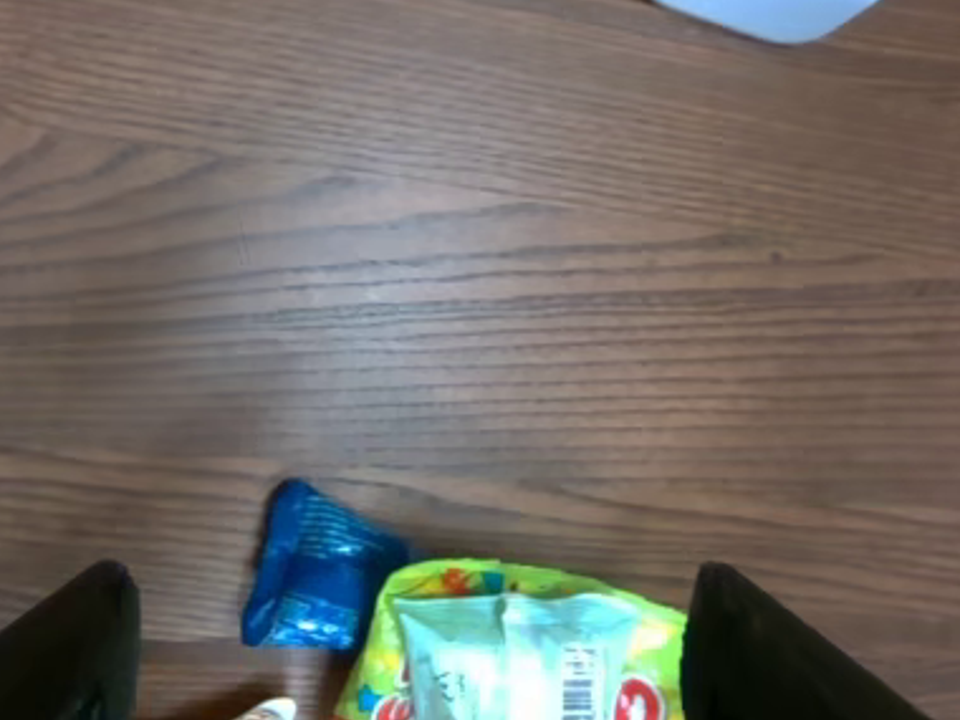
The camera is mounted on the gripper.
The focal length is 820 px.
Compared with the jaws, is the blue packet on the left or the right?
left

How far must you still advance to be level with the blue packet? Answer in mm. Number only.
167

